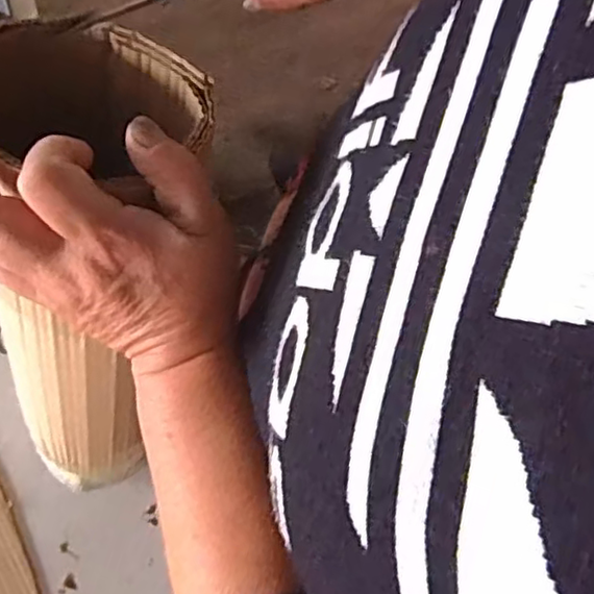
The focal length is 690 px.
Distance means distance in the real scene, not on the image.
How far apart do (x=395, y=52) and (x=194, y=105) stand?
11.4cm

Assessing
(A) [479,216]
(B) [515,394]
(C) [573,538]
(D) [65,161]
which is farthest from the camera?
(D) [65,161]

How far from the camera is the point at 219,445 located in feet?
1.030

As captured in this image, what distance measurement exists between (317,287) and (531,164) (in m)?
0.091

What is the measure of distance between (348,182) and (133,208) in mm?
93

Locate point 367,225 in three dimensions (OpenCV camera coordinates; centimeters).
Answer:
(2.4, -2.5, 25.0)

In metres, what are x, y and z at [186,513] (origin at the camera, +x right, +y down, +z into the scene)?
(-0.051, 0.099, 0.314)

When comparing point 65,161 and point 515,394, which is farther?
point 65,161

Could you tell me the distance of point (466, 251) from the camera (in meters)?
0.214

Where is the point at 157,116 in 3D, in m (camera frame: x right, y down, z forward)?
(-0.078, -0.101, 0.379)

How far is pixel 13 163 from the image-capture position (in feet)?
0.963

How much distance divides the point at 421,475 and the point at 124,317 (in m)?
0.161

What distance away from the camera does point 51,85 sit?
352 mm

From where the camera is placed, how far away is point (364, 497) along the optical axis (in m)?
0.219

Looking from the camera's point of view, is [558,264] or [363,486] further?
[363,486]

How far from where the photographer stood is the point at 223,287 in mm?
315

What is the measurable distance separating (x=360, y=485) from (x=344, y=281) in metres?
0.070

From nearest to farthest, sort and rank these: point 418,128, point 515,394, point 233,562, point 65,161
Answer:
point 515,394
point 418,128
point 65,161
point 233,562

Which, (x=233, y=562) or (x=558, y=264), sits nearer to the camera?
(x=558, y=264)

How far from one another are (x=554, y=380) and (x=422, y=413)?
0.042 meters

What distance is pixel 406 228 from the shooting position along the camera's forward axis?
23.4cm

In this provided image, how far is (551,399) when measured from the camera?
0.180 meters

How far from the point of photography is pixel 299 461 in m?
0.244
